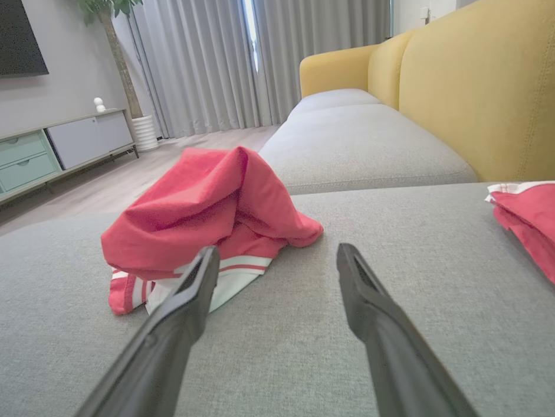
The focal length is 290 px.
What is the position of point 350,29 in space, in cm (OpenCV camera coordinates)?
(77.3, -190.7, 322.0)

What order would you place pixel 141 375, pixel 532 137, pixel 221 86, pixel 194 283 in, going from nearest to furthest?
pixel 141 375, pixel 194 283, pixel 532 137, pixel 221 86

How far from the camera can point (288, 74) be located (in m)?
3.51

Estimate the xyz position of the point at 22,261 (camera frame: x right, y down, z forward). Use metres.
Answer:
(-0.359, 0.074, 0.390)

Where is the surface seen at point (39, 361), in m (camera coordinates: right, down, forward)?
(-0.198, 0.127, 0.224)

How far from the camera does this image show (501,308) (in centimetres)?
20.8

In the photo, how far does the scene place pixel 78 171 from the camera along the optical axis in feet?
8.91

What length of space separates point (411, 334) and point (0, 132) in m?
2.90

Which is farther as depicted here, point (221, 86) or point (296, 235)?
point (221, 86)

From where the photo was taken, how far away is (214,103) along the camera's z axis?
148.84 inches

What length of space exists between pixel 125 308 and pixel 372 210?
11.70 inches

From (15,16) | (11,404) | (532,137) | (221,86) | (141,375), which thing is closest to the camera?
(141,375)

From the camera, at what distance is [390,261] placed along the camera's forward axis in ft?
0.88

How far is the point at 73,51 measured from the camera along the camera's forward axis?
275.0cm

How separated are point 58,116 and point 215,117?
69.53 inches

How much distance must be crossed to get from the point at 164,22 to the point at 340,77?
2322 mm

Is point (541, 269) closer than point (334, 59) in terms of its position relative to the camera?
Yes

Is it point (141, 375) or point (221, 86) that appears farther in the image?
point (221, 86)

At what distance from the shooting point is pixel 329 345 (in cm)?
19.9

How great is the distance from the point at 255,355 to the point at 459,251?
0.21 meters

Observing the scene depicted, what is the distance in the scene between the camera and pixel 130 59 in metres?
3.50

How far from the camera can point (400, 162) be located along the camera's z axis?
2.078 feet

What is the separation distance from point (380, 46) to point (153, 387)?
8.249 feet
